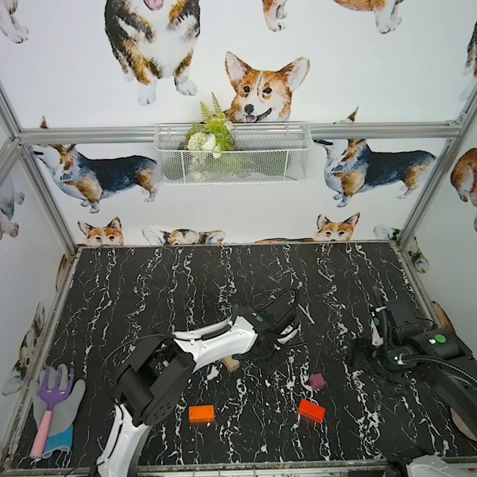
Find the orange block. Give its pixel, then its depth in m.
(198, 414), 0.851 m
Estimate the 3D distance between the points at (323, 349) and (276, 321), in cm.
30.9
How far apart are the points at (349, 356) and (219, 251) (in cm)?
61.9
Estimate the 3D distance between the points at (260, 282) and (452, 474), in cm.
69.4
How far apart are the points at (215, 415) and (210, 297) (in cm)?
36.8
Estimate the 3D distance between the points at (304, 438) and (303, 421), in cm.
3.8
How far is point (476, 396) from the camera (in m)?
0.48
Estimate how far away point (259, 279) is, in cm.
114.9
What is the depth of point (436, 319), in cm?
110.5
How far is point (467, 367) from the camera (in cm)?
50.8
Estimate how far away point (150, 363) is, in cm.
57.5
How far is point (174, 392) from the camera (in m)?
0.52
